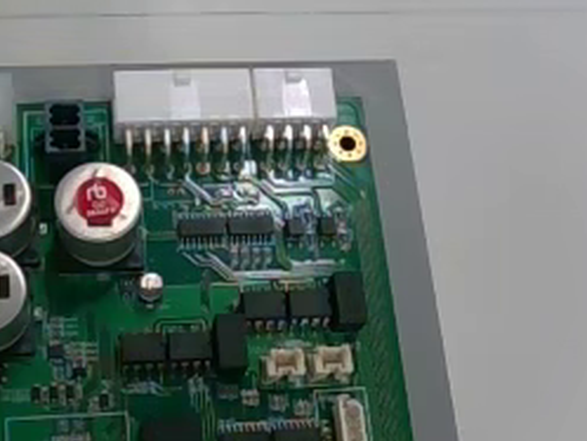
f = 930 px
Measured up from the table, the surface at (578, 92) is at 0.0 cm.
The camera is 32.9 cm above the table.
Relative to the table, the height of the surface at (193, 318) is 14.2 cm.
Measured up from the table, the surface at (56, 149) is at 15.7 cm.
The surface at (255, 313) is 14.5 cm above the table.
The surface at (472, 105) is 0.0 cm above the table.
